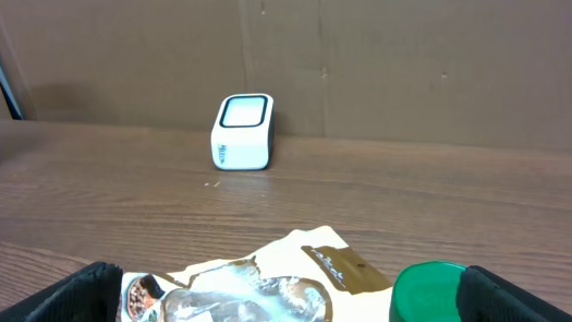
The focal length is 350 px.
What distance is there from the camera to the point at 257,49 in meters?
0.64

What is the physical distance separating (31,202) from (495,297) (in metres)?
0.61

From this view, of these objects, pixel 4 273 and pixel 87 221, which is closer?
pixel 4 273

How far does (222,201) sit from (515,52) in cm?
47.2

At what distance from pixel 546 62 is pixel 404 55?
197 mm

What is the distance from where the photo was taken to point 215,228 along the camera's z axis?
43.0 cm

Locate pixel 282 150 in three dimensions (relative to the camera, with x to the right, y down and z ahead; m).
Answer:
(-0.006, -0.019, 0.616)

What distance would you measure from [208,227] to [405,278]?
0.27m

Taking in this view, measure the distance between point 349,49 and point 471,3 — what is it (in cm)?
18.7

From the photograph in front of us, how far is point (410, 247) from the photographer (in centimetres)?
37.4

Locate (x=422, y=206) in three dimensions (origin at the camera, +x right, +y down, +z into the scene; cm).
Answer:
(16.9, 5.7, 43.7)

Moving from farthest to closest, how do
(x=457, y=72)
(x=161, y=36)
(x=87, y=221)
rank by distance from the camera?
1. (x=161, y=36)
2. (x=457, y=72)
3. (x=87, y=221)

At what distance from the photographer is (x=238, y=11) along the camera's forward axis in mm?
616

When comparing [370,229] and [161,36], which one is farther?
[161,36]

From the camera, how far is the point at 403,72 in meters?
0.57

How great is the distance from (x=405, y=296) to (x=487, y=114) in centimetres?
44.7

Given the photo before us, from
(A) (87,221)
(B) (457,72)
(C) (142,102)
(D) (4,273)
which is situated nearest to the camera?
(D) (4,273)

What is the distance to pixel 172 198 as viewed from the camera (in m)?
0.50

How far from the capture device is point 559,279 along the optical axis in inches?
12.56

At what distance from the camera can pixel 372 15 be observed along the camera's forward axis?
0.55 meters

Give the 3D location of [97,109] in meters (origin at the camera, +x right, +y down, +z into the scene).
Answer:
(-0.450, -0.122, 0.842)

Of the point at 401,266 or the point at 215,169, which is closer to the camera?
the point at 401,266

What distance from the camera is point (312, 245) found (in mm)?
363
